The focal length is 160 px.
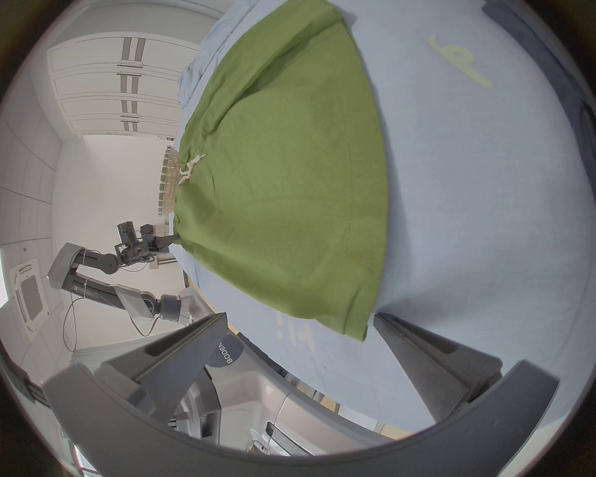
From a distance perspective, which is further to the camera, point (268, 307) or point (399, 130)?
point (268, 307)

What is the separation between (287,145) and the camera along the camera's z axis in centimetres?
11.4

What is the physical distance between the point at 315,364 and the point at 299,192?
0.136 metres

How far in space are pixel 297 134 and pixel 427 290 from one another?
12.6 centimetres

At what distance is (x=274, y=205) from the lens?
131 mm

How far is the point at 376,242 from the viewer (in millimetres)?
74

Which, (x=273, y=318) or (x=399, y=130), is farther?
(x=273, y=318)

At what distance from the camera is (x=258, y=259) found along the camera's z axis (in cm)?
12.7

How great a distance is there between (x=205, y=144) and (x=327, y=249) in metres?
0.267

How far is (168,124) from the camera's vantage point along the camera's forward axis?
1.376m

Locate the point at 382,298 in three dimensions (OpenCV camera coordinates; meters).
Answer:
(0.046, 0.032, 0.078)

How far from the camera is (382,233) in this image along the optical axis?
0.071 meters

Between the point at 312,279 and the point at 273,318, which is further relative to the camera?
the point at 273,318

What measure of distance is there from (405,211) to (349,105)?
0.233ft

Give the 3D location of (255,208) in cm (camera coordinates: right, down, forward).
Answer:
(-4.0, -2.9, 14.9)

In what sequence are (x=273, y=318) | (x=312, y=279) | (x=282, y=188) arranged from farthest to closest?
(x=273, y=318), (x=282, y=188), (x=312, y=279)

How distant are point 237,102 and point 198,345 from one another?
0.755 ft

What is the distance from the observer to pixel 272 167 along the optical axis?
0.129 meters

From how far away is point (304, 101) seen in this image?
0.321ft

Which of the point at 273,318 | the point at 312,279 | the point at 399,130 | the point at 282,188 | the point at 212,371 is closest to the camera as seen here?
the point at 399,130

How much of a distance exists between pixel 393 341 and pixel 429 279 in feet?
0.117

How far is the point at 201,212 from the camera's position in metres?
0.211

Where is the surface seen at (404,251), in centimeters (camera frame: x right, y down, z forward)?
(5.3, 0.6, 7.0)
